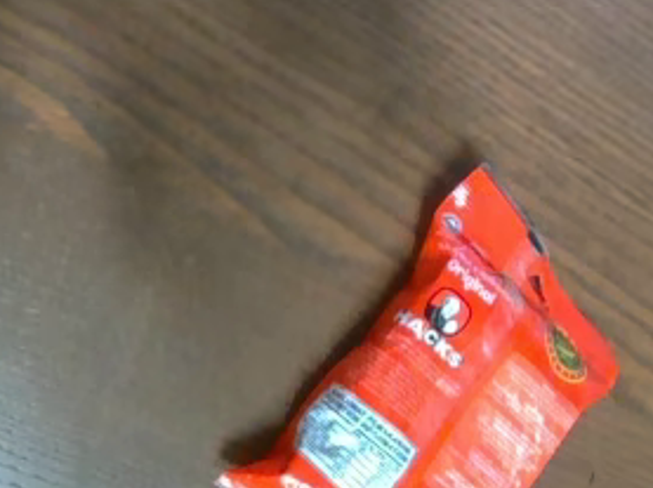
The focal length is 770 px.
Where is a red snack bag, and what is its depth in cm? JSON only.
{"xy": [401, 467], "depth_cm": 28.9}
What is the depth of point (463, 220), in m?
0.314
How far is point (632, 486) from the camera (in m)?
0.356
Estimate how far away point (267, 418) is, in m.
0.313
